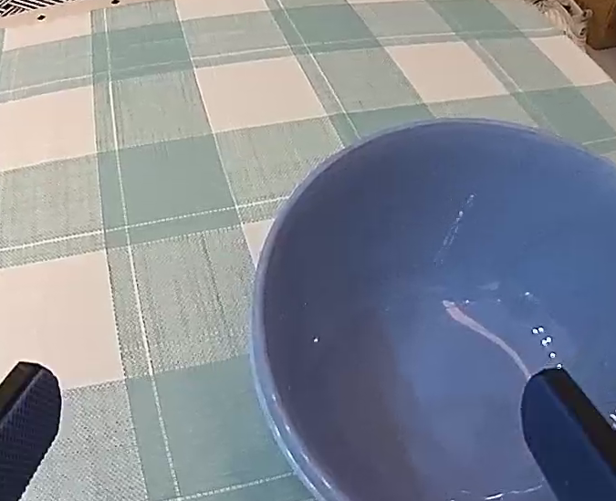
Using depth, how far is pixel (x=328, y=45) from the teal-and-white checked tablecloth at (x=87, y=201)? Round it.
=> 28 centimeters
How far is pixel (x=246, y=288) from pixel (x=332, y=119)? Round it.
=> 18 centimeters
What's the distance from my viewpoint to the teal-and-white checked tablecloth at (x=87, y=201)? Round it.
=> 37 centimeters
